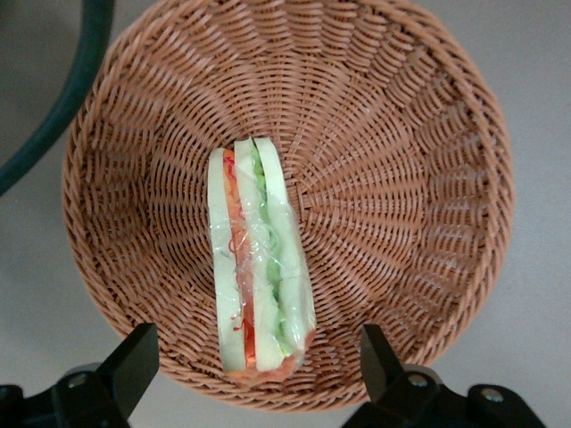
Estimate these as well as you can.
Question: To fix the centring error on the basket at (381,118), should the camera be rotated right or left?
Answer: right

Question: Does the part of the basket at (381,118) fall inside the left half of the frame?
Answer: no

